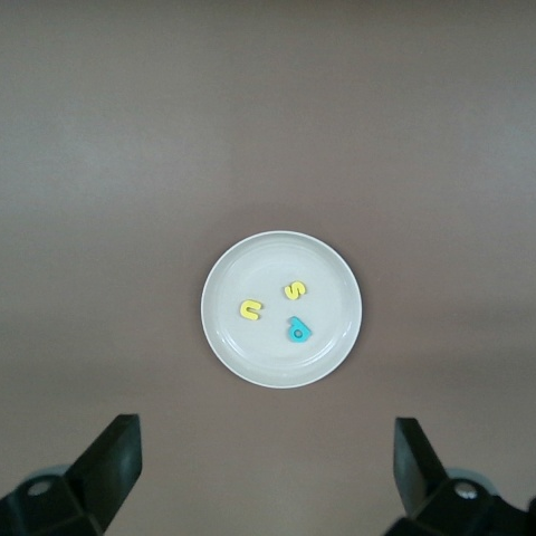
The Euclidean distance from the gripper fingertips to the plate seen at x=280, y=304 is 15 inches.
